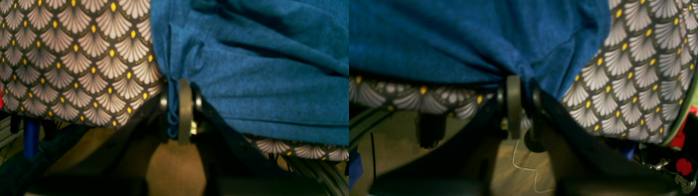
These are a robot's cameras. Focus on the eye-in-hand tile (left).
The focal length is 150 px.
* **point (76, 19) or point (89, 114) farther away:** Point (89, 114)
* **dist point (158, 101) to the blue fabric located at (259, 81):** 9.6 cm
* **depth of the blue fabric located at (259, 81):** 13.3 cm
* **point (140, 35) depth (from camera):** 13.9 cm
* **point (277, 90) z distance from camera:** 13.4 cm
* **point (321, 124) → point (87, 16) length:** 24.3 cm
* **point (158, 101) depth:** 9.7 cm
